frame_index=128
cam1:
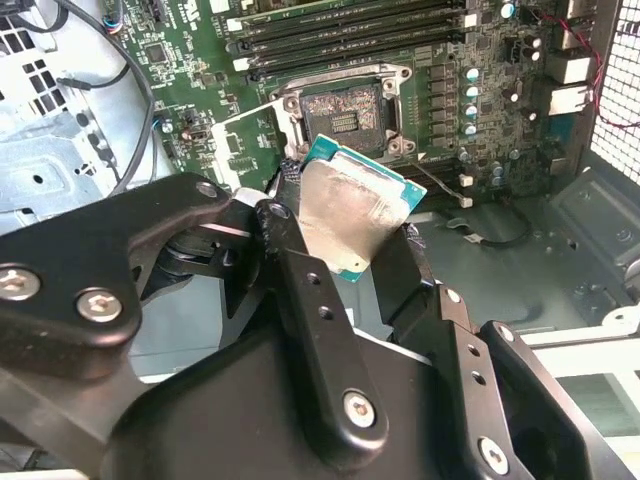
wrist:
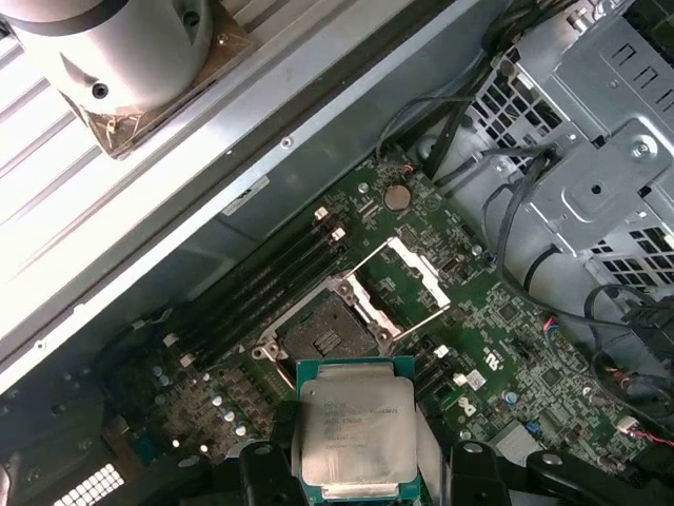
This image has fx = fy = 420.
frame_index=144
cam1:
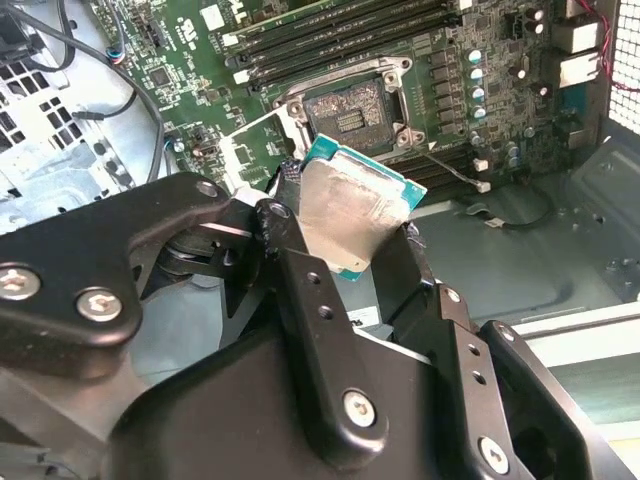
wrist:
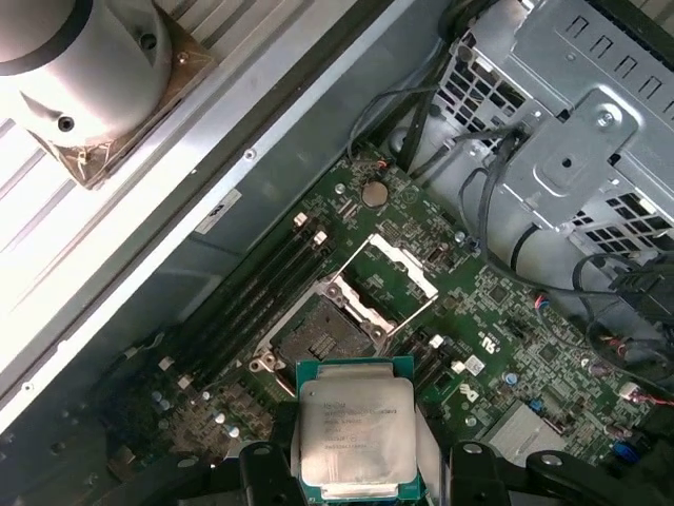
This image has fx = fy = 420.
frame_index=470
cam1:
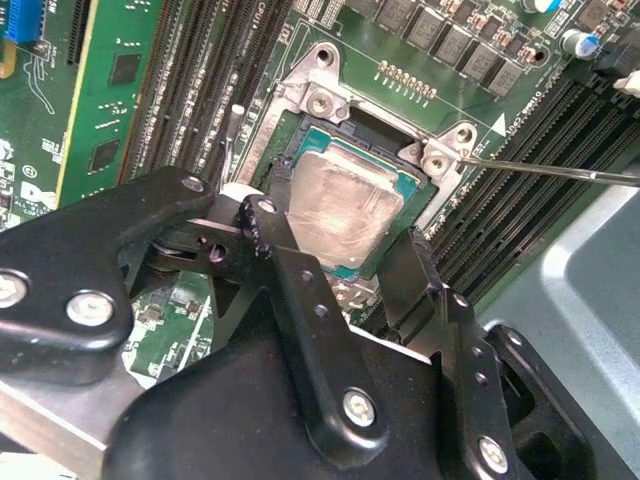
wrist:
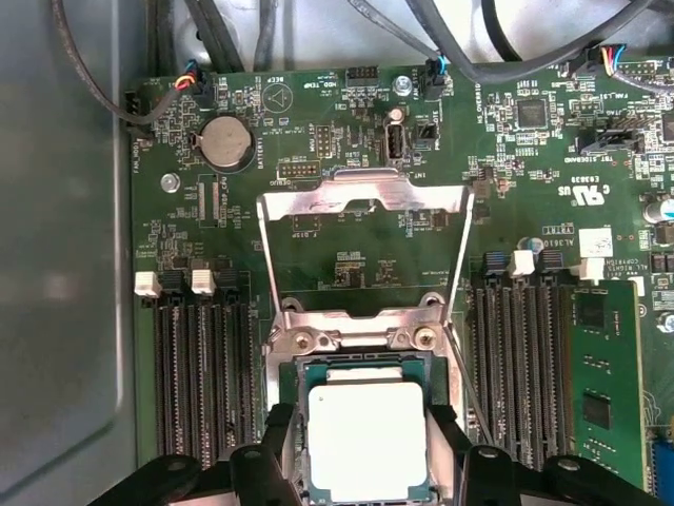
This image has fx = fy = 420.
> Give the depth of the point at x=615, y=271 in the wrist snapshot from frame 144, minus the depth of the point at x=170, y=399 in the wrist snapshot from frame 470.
17.6 cm.
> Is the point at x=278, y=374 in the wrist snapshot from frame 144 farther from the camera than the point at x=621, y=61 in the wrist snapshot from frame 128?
Yes.
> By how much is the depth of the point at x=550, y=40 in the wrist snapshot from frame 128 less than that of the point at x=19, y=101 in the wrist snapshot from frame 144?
4.5 cm.
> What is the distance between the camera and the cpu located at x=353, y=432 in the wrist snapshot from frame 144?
About 15.4 cm.
